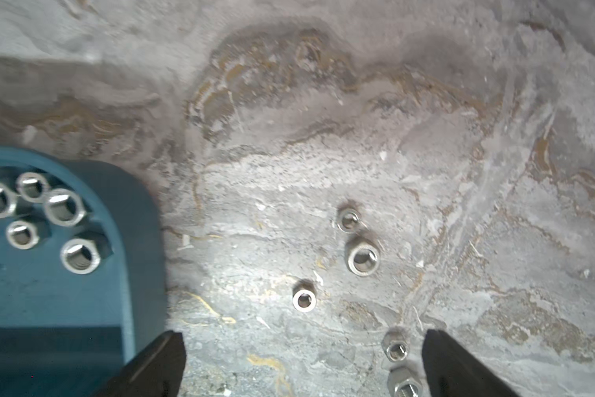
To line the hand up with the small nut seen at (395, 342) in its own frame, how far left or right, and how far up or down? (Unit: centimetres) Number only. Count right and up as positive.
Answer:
6.9, -10.2
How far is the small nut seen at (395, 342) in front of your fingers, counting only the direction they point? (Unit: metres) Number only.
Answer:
0.075
